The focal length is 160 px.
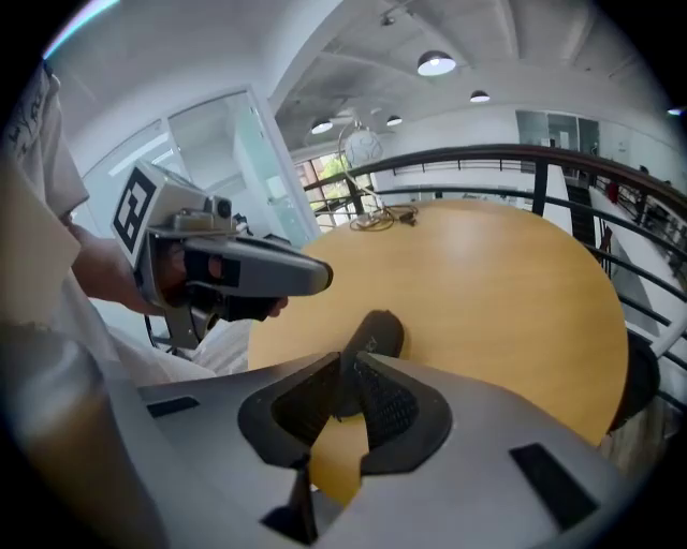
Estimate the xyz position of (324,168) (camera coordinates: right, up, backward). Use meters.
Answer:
(-0.637, 3.218, -4.506)

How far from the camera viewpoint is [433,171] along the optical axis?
4631mm

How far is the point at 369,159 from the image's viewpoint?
1.558ft

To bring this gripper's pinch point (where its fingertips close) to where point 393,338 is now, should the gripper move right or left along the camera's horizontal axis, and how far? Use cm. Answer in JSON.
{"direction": "right", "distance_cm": 7.2}

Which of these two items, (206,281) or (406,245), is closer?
(206,281)

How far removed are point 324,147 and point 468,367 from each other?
17.392 ft

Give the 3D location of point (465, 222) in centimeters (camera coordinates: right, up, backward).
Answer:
(40.2, 16.8, -45.9)

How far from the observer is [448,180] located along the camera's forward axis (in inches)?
174.49

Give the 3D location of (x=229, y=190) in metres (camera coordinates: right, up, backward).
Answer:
(-2.705, 1.922, -3.070)

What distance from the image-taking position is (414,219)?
0.571 metres

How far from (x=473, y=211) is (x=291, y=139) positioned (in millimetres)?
4664

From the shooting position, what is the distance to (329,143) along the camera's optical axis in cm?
388.8

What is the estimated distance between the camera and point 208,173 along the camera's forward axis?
2.644m

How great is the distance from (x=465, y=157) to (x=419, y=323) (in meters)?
0.898

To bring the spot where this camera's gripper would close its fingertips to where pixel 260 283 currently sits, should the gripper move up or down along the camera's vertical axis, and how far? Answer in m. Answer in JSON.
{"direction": "up", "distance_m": 0.046}

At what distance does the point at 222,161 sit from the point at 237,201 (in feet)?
3.288

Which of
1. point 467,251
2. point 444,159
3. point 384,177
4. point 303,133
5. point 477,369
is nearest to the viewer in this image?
point 477,369

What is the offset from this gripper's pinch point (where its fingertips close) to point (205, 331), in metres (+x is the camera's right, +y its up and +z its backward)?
(-0.114, 0.002, -0.004)

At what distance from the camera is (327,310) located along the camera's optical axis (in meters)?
0.352

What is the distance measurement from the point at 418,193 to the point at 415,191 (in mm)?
46

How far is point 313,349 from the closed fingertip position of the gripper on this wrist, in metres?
0.204

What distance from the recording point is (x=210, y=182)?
2.762 meters

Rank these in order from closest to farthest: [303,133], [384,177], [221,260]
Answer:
1. [221,260]
2. [303,133]
3. [384,177]

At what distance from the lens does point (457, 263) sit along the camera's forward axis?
331 mm

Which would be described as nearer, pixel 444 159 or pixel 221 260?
pixel 221 260

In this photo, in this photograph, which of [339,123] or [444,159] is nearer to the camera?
[444,159]

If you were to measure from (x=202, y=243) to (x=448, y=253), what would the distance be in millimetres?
454
